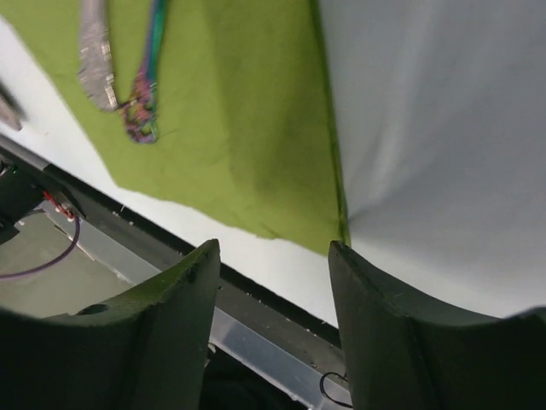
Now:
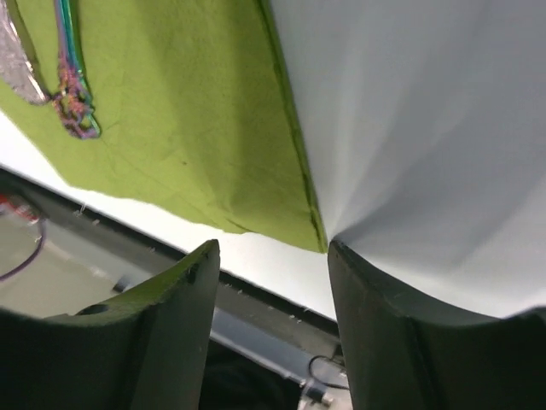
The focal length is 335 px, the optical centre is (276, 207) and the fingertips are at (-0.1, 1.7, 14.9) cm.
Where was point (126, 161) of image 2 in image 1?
[176, 166]
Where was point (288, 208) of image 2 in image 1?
[319, 216]
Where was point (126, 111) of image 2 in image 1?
[185, 121]
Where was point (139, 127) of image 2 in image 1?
[194, 135]
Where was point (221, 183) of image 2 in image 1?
[261, 189]
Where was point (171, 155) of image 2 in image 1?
[219, 162]
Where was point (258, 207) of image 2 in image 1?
[292, 214]
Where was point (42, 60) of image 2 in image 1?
[120, 74]
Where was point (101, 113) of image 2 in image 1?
[162, 121]
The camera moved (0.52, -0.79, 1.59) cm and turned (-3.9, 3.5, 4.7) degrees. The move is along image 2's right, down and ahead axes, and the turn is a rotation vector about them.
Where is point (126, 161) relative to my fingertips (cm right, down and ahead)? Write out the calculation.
In image 1: (176, 166)
Lens distortion: small
With the camera's turn undone = (176, 166) rotated by (3.9, -3.5, -4.7) degrees = (148, 151)
Shift in x = 148 - 126 = 22 px
Pixels from centre = 148 - 276 = -128 px
Depth = (focal length * move right - pixels from centre * move ahead) / shift = (335 * 0.52 - (-128) * 1.59) / 22 = (174.2 - (-203.52)) / 22 = 377.72 / 22 = 17.2 cm
Right of the camera = (x - centre x) * depth / focal length = (126 - 276) * 17.2 / 335 = -7.7 cm
Down from the camera = (y - centre y) * depth / focal length = (161 - 207) * 17.2 / 335 = -2.4 cm
Offset = (right, down, depth) - fingertips = (-7.7, -2.4, 17.2) - (-0.1, 1.7, 14.9) = (-7.6, -4.1, 2.3) cm
Between the fingers? no
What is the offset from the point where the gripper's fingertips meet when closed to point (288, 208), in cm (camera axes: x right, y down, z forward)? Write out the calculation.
In image 1: (319, 216)
Lens distortion: small
With the camera's turn undone = (319, 216) rotated by (3.9, -3.5, -4.7) degrees = (298, 191)
Shift in y = 191 - 208 = -17 px
Pixels from centre = 191 - 207 = -16 px
Depth = (focal length * move down - pixels from centre * move ahead) / shift = (335 * (-0.79) - (-16) * 1.59) / (-17) = (-264.65 - (-25.44)) / (-17) = -239.21 / (-17) = 14.1 cm
Right of the camera = (x - centre x) * depth / focal length = (288 - 276) * 14.1 / 335 = 0.5 cm
Down from the camera = (y - centre y) * depth / focal length = (208 - 207) * 14.1 / 335 = 0.0 cm
Offset = (right, down, depth) - fingertips = (0.5, 0.0, 14.1) - (-0.1, 1.7, 14.9) = (0.6, -1.7, -0.8) cm
Between the fingers? maybe
